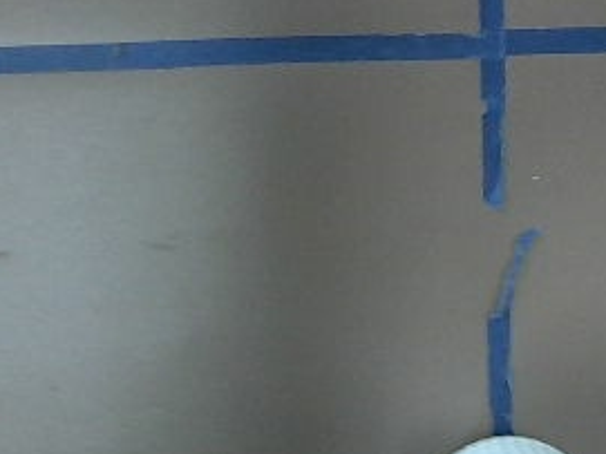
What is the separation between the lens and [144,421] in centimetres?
41.8

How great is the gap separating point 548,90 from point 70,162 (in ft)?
0.600

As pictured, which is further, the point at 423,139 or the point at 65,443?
the point at 65,443

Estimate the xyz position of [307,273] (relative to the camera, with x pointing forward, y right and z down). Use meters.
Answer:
(0.405, 0.002, 0.018)

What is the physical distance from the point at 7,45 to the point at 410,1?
5.83 inches

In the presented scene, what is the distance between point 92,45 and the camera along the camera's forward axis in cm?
38.8

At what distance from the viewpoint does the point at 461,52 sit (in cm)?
38.7

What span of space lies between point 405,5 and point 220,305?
0.443 ft

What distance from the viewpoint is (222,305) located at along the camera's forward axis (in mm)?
408

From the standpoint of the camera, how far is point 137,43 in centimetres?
38.8

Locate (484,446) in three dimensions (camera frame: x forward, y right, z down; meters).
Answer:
(0.412, 0.072, 0.087)

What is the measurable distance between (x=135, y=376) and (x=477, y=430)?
0.137m

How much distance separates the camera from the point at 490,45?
387 millimetres

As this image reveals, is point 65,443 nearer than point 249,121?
No

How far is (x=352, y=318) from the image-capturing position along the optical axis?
409 mm

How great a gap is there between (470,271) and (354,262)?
46mm

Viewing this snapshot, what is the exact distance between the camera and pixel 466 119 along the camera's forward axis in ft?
1.288

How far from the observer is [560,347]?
16.19 inches

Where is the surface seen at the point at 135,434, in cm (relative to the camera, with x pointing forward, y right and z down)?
(41.9, -6.5, 8.1)

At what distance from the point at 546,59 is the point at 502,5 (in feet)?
0.088
